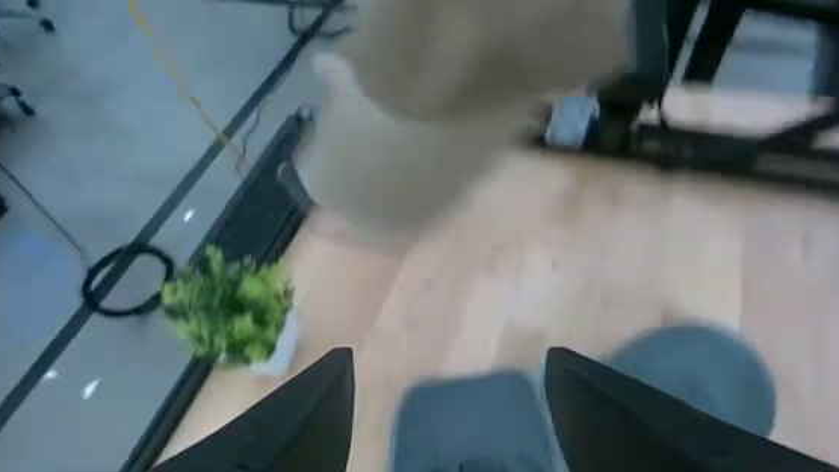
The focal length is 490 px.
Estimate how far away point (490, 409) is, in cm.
48.4
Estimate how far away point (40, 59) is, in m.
2.84
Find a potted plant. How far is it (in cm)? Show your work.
Location: (230, 304)
Opposite edges: (161, 290), (284, 321)
Span in the image = sqrt((284 - 161)^2 + (321 - 290)^2) = 127 px
True span ≈ 11.5 cm
Distance from the camera = focal length * true span / span in the image = 490 * 11.5 / 127 = 44.4 cm
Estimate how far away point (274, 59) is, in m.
2.53
